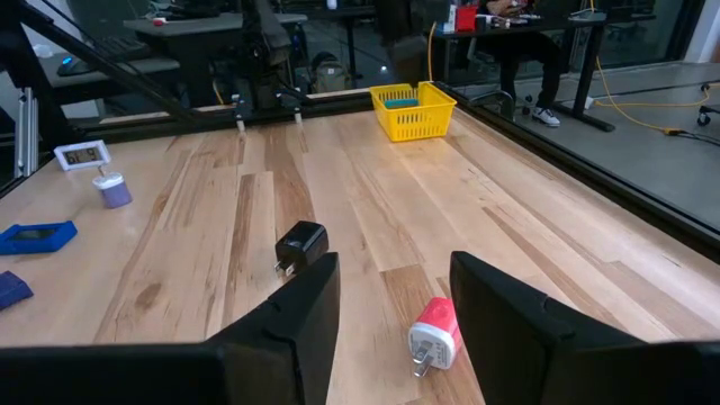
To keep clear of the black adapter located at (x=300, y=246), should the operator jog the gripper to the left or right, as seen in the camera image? right
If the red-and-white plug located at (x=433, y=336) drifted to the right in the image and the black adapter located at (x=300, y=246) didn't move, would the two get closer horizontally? no
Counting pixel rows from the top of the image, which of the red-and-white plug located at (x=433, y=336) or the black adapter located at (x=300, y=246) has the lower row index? the black adapter
